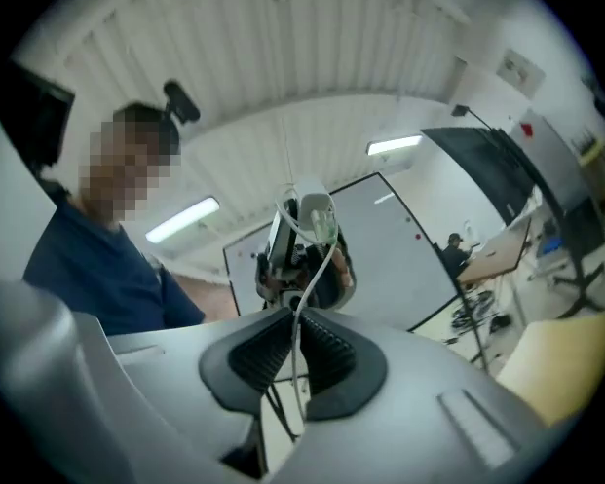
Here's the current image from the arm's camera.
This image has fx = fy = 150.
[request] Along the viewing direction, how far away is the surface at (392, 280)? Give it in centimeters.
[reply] 68.2 cm
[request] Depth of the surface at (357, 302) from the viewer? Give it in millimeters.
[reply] 692 mm
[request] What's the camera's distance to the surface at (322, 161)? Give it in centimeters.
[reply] 215.7 cm
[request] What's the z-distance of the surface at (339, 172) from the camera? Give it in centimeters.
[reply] 255.6 cm
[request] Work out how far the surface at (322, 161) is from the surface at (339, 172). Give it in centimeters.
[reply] 54.2 cm
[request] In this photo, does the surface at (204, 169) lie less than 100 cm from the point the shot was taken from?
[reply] No
